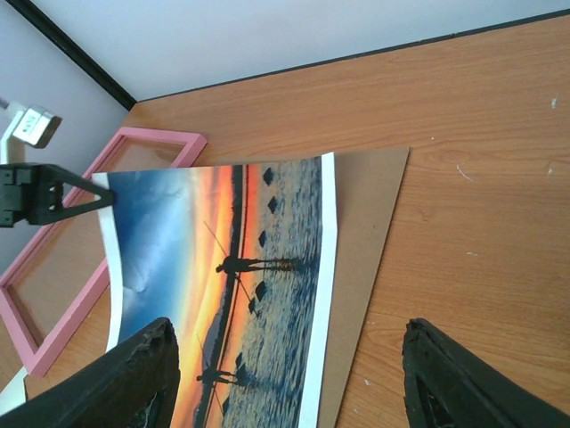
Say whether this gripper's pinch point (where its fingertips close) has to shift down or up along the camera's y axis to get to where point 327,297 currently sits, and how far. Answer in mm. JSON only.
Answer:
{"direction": "down", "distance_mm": 49}

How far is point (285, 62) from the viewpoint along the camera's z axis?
0.633 m

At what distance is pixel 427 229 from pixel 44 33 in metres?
0.950

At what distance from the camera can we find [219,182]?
0.463 metres

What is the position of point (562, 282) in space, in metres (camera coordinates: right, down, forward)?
(0.201, 0.050, 0.249)

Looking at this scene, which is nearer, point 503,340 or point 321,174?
point 503,340

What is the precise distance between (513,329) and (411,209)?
0.134 meters

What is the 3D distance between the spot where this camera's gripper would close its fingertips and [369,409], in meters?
0.218

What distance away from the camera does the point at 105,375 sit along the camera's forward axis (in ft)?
0.203

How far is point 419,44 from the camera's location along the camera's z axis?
1.594 feet

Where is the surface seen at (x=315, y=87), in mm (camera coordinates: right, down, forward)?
(48, -191, 536)

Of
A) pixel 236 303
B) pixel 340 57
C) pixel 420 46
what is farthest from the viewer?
pixel 340 57

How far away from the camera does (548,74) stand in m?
0.346

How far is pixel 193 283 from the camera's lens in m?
0.425

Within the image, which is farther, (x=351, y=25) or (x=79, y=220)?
(x=79, y=220)

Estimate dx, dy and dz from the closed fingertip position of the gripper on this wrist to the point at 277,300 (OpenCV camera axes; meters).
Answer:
(-0.009, 0.058, 0.265)

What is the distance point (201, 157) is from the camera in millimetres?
597

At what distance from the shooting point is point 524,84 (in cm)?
35.3

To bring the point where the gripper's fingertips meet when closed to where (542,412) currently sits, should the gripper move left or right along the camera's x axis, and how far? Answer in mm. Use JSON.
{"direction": "right", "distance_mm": 37}

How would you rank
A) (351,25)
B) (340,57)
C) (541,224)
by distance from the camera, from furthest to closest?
(340,57)
(351,25)
(541,224)

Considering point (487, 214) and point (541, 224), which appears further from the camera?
point (487, 214)

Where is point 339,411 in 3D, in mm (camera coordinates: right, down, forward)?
(44, 159, 277)

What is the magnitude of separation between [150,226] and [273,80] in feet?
1.113

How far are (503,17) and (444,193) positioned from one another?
27.2cm

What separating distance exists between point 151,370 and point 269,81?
1.987 feet

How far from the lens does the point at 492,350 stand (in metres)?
0.248

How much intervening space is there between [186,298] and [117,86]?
75.5cm
